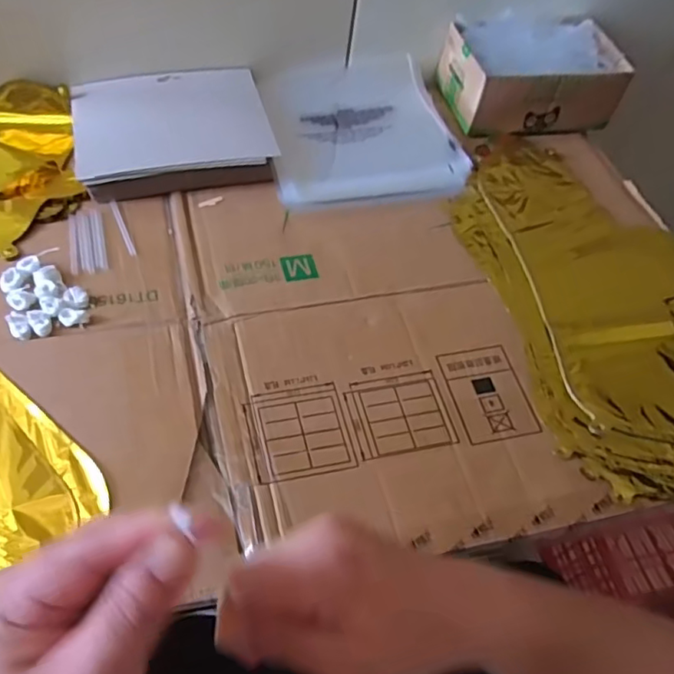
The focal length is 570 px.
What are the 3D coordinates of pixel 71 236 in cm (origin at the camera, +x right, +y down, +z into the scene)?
(-27.0, -9.8, 56.8)

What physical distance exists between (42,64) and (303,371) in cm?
48.9

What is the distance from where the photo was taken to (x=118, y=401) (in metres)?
0.47

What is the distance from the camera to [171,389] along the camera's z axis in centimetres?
48.0

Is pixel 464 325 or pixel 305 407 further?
pixel 464 325

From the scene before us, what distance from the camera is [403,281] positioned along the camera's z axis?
1.926ft

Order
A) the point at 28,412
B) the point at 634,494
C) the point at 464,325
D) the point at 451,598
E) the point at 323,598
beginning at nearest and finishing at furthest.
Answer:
1. the point at 323,598
2. the point at 451,598
3. the point at 28,412
4. the point at 634,494
5. the point at 464,325

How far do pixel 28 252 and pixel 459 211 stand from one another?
1.511 feet

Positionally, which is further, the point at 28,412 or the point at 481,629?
the point at 28,412

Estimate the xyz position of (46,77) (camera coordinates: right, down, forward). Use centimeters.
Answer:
(-34.2, -29.8, 67.6)

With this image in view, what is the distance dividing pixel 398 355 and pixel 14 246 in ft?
1.28

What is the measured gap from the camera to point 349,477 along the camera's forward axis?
45.6 cm

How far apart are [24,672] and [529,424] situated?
43.8 cm

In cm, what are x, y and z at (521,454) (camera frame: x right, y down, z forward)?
(15.3, 10.2, 49.3)

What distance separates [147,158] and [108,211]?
0.07 m

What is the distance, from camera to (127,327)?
0.51 m

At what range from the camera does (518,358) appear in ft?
1.81

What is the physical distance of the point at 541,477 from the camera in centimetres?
48.3

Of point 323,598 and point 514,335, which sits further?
point 514,335

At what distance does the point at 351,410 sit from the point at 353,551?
0.853ft

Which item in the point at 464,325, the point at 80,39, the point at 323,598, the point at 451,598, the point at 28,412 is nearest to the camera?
the point at 323,598

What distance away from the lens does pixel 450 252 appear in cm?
62.1

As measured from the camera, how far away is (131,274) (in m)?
0.55
